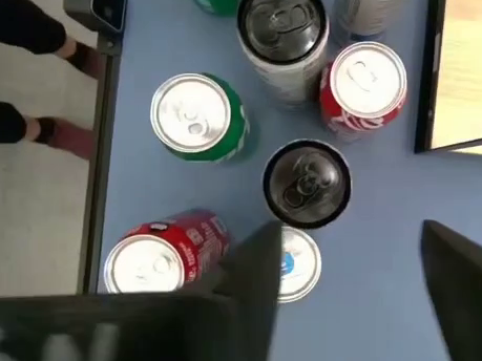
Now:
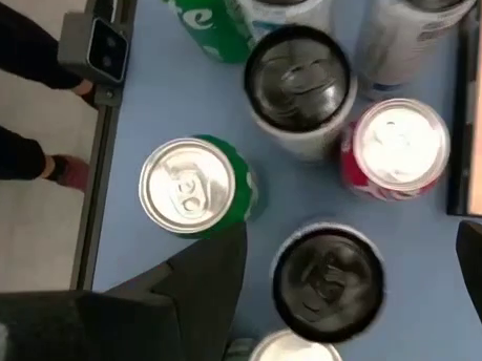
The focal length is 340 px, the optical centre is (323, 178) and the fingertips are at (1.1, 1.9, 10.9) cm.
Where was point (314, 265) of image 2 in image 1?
[296, 169]
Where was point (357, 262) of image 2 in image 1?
[330, 169]
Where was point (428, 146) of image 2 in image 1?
[392, 82]
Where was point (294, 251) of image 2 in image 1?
[281, 158]
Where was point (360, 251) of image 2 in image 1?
[333, 161]
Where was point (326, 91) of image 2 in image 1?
[305, 31]
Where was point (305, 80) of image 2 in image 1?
[287, 21]
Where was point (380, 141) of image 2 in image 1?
[352, 77]
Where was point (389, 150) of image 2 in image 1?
[359, 85]
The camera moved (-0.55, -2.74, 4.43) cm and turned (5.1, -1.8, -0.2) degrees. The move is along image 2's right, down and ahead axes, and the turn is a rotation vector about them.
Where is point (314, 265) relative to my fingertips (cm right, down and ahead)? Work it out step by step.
Same point in image 1: (296, 169)
Lens distortion: small
Corrected for the turn = (296, 169) rotated by (-5.1, 1.8, 0.2) degrees = (307, 199)
Shift in y = 199 - 265 = -66 px
Pixels from centre = 199 - 178 = 21 px
Depth = (focal length × move down - pixels from centre × move ahead) / shift = (340 × (-2.74) - 21 × 4.43) / (-66) = (-931.6 - 93.03) / (-66) = -1024.63 / (-66) = 15.5 cm
Right of the camera = (x - centre x) × depth / focal length = (314 - 323) × 15.5 / 340 = -0.4 cm
Down from the camera = (y - centre y) × depth / focal length = (265 - 178) × 15.5 / 340 = 4.0 cm
From the fingertips = (right, down, depth) - fingertips = (-0.4, 4.0, 15.5) - (1.1, 1.9, 10.9) = (-1.5, 2.1, 4.6) cm
Between the fingers? no
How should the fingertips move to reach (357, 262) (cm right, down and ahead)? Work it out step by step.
Same point in image 1: (330, 169)
Lens distortion: small
Corrected for the turn = (330, 169) rotated by (-5.1, 1.8, 0.2) degrees = (341, 199)
Shift in y = 199 - 262 = -63 px
Pixels from centre = 199 - 178 = 21 px
Depth = (focal length × move down - pixels from centre × move ahead) / shift = (340 × (-2.74) - 21 × 4.43) / (-63) = (-931.6 - 93.03) / (-63) = -1024.63 / (-63) = 16.3 cm
Right of the camera = (x - centre x) × depth / focal length = (357 - 323) × 16.3 / 340 = 1.6 cm
Down from the camera = (y - centre y) × depth / focal length = (262 - 178) × 16.3 / 340 = 4.0 cm
From the fingertips = (right, down, depth) - fingertips = (1.6, 4.0, 16.3) - (1.1, 1.9, 10.9) = (0.5, 2.1, 5.4) cm
Between the fingers? no
